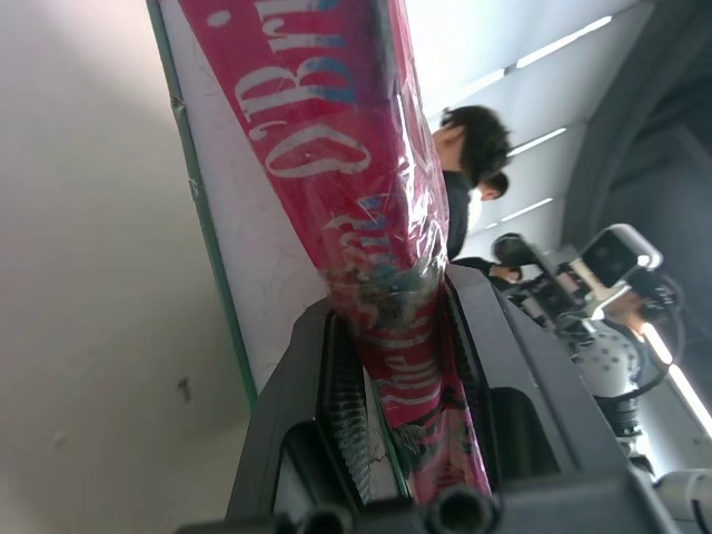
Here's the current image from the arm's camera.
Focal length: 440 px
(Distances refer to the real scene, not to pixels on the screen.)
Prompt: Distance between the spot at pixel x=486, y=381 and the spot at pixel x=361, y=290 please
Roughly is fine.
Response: 1 inch

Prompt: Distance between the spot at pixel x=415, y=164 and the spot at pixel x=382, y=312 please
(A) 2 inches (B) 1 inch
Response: (B)

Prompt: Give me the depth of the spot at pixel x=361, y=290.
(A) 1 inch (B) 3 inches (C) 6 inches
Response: (B)

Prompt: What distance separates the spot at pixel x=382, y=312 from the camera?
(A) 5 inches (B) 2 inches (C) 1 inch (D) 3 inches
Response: (D)

